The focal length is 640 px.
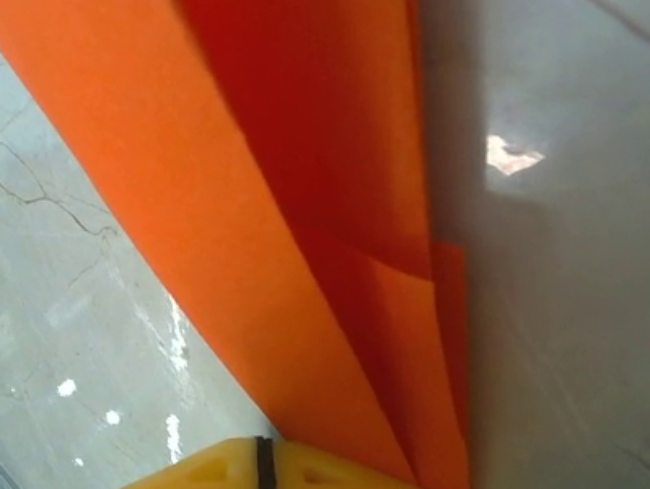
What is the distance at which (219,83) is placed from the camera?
62 mm

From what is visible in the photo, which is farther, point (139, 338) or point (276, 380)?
point (139, 338)

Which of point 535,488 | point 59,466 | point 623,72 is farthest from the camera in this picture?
point 59,466

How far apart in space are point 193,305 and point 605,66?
60mm

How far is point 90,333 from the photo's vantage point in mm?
120

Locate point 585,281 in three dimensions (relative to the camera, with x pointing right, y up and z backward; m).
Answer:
(0.020, -0.003, -0.053)

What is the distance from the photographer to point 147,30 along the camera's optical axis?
63mm

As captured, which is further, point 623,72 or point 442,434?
point 442,434

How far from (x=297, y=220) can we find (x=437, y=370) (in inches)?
0.79

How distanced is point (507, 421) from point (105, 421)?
10.0 cm

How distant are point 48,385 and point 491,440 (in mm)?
120

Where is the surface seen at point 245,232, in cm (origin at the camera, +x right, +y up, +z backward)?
(-0.9, 0.1, -7.0)

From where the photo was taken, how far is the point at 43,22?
7.3 centimetres

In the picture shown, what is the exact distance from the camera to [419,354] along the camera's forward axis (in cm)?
6.4

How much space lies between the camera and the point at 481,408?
0.215 feet

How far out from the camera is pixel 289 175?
0.063m

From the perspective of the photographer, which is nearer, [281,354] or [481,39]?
[481,39]

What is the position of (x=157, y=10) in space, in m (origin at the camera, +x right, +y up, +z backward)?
(-0.017, 0.023, -0.061)

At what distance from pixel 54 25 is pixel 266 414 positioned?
0.058 m

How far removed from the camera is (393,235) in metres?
0.059

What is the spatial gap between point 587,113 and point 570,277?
0.014m

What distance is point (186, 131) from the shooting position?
0.222ft

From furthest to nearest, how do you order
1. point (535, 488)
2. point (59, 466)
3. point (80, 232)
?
point (59, 466) > point (80, 232) > point (535, 488)
